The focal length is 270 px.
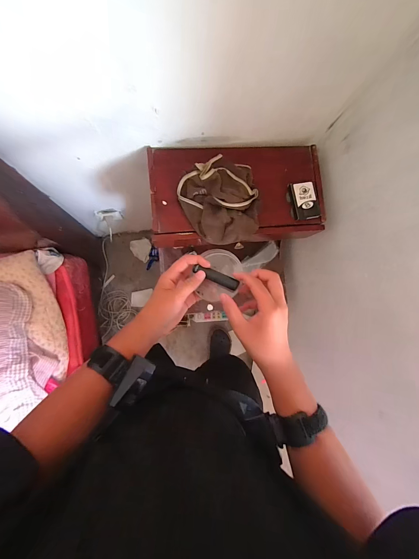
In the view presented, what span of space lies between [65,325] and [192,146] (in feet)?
2.135

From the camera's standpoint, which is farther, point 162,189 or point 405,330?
point 162,189

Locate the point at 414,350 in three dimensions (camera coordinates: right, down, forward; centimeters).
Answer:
(39.3, 13.6, 51.2)

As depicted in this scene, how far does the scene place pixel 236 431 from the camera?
15.11 inches

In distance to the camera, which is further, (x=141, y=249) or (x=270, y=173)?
(x=141, y=249)

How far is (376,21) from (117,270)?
1166 millimetres

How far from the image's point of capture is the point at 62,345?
2.730 ft

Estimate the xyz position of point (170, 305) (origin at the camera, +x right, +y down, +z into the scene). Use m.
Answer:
(-0.059, 0.039, 0.409)

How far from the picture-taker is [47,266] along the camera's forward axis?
2.685ft

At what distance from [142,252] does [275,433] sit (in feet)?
3.458

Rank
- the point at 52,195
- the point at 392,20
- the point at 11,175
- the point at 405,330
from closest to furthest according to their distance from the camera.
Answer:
the point at 392,20 → the point at 405,330 → the point at 11,175 → the point at 52,195

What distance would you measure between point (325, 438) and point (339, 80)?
24.13 inches

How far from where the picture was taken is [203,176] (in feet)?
1.923

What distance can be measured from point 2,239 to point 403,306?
1.039m

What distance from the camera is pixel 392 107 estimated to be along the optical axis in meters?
0.474

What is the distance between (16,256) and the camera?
0.792 metres

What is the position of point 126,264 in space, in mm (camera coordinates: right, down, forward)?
(-396, -73, 1278)

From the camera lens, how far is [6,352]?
735 mm

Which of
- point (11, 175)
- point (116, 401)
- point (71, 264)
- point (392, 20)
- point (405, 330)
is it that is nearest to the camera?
point (116, 401)

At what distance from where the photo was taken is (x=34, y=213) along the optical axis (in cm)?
73.9

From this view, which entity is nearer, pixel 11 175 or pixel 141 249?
pixel 11 175

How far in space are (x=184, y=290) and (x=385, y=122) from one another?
19.00 inches

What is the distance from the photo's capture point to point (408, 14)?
0.401 metres
